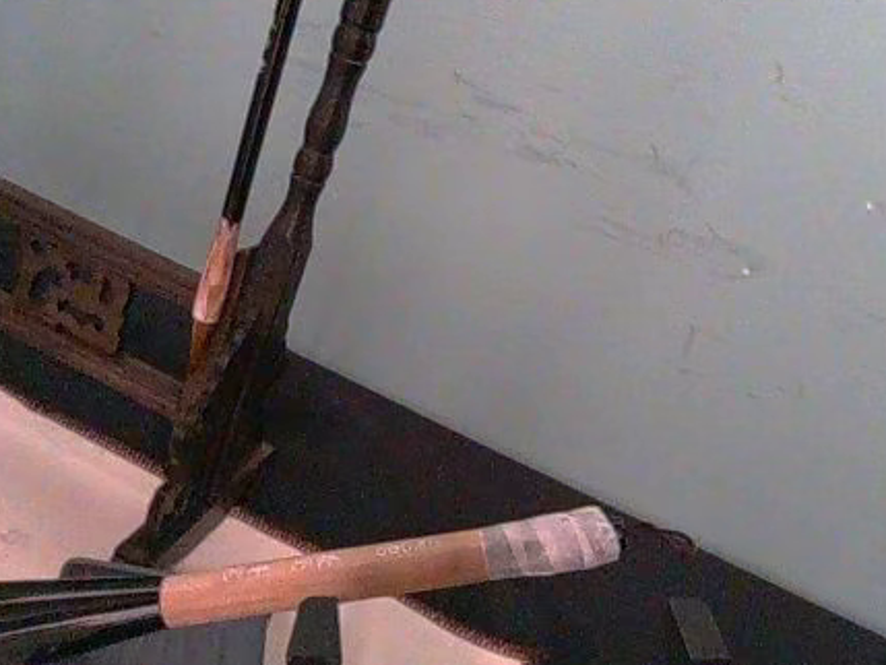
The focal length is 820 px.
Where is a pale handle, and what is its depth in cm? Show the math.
Location: (579, 540)
Endpoints: (162, 608), (616, 533)
Apparent size = √((616 - 162)² + (608 - 533)²) = 460 px
Actual size ≈ 11.4 cm
Depth = focal length × actual size / apparent size = 820 × 11.4 / 460 = 20.3 cm
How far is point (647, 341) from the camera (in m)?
0.437
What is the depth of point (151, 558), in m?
0.294
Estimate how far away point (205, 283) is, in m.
0.275
